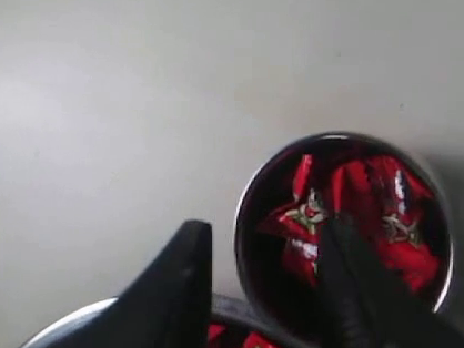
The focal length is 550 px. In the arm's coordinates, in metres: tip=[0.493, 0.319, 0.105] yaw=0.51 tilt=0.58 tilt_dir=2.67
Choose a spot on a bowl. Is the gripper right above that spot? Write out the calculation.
Bowl: at (278, 296)
Going straight down, the gripper lands at: (318, 235)
Error right in the picture ~ -0.013 m
Error up in the picture ~ -0.020 m
Picture right, in the arm's axes = (cos(yaw), sin(yaw)) = (cos(0.51), sin(0.51)) = (0.873, 0.488)
Picture up, in the arm's axes = (-sin(yaw), cos(yaw)) = (-0.488, 0.873)
Move = error right * picture right + error up * picture up = -0.013 * (0.873, 0.488) + (-0.020) * (-0.488, 0.873) = (-0.002, -0.024) m
Target = tip + move = (0.493, 0.319) + (-0.002, -0.024) = (0.491, 0.295) m
Distance to move = sqrt((-0.002)**2 + (-0.024)**2) = 0.024 m
Lined up (within 0.02 m)? 0.024 >= 0.02, so no
